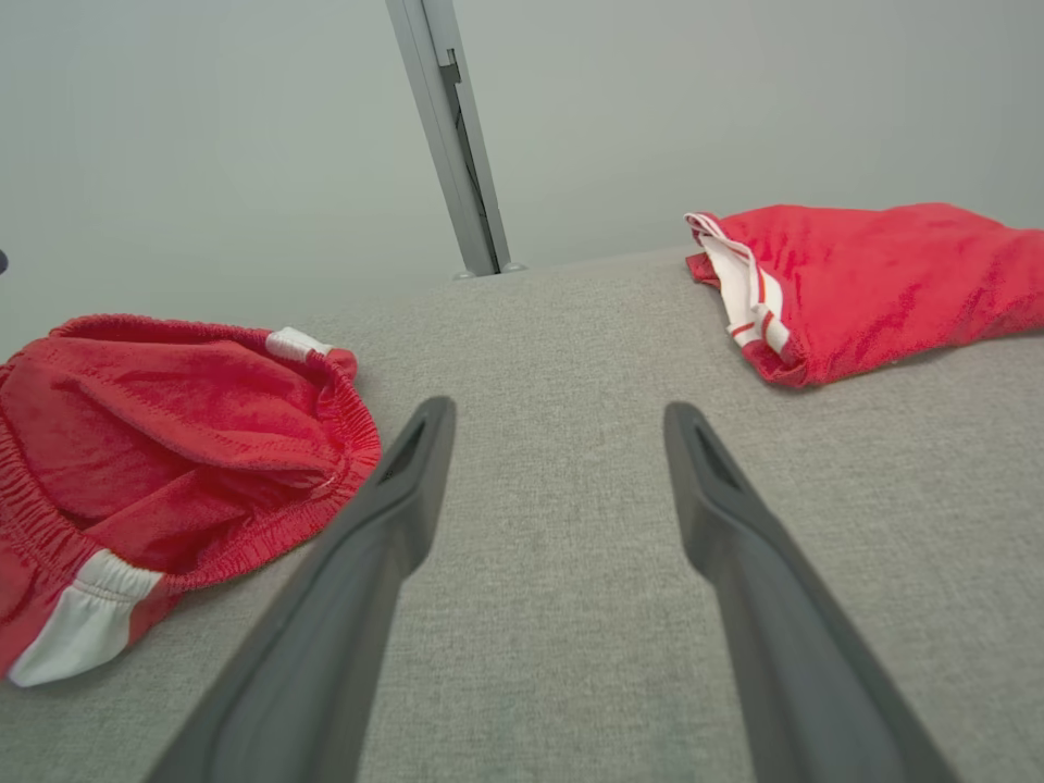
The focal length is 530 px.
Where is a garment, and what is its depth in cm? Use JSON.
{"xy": [154, 452], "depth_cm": 19.9}
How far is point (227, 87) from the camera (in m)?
0.587
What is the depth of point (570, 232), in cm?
69.1
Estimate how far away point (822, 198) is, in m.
0.653
